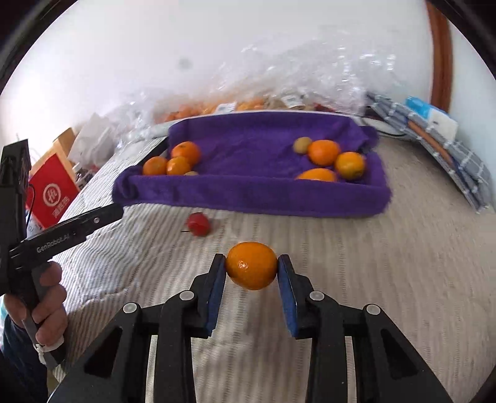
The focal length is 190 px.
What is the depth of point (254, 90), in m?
0.405
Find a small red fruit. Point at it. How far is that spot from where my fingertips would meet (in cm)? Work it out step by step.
Where the fingertips would meet: pixel (252, 263), depth ≈ 12.9 cm
Small red fruit: pixel (198, 223), depth ≈ 17.7 cm
Ahead = object depth − fingertip depth = 17.7 − 12.9 = 4.8 cm
Right of the fingertips ≈ -5.1 cm
Down from the fingertips ≈ -2.4 cm
Distance = √(ahead² + right² + down²) = √(4.8² + (-5.1)² + (-2.4)²) = 7.4 cm
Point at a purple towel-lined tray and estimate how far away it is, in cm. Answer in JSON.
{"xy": [248, 195], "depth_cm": 18.6}
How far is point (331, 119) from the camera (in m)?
0.284
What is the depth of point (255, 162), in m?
0.255
